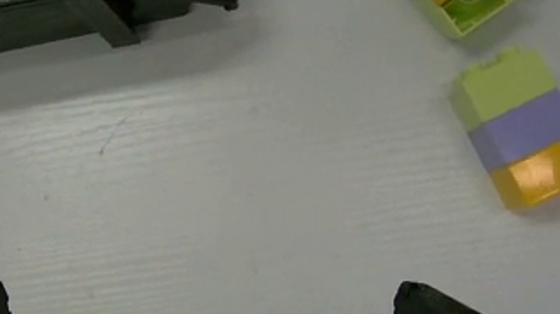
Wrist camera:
Seen from the wrist camera, the lime green brick near x=489, y=91 is offset from the fingertips by 12 centimetres right.
